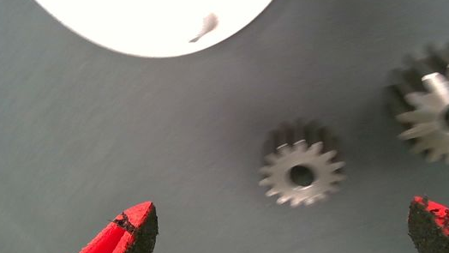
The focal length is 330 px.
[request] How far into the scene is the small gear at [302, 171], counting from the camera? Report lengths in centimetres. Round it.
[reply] 17 centimetres
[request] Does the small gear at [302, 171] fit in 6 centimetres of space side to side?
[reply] yes
